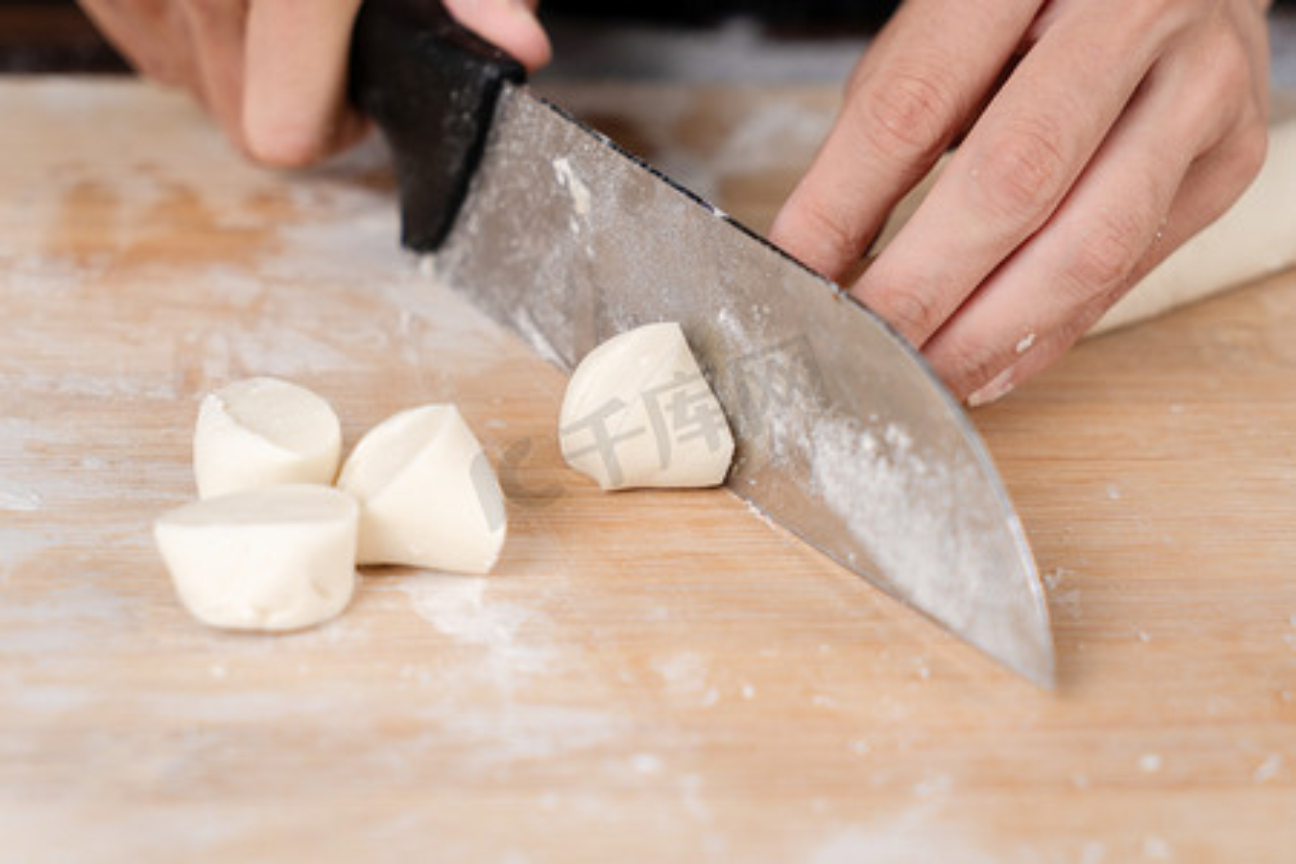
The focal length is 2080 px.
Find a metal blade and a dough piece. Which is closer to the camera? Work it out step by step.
Metal blade: pixel (758, 364), depth ≈ 41.2 cm
Dough piece: pixel (263, 557), depth ≈ 36.9 cm
Depths: 36.9 < 41.2
Closer: dough piece
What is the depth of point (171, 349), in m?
0.464
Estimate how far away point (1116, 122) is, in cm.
42.5
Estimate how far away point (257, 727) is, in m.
0.361
